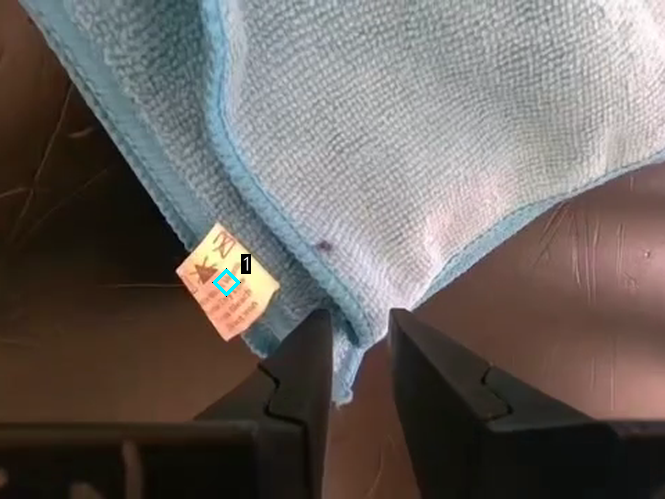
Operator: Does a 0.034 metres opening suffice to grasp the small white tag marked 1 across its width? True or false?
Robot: true
